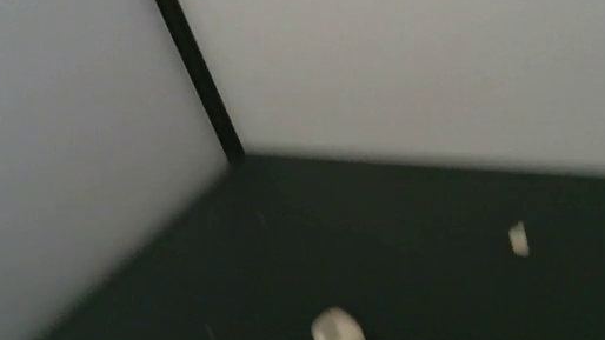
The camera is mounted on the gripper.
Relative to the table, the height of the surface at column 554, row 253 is 0 cm.
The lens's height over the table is 43 cm.
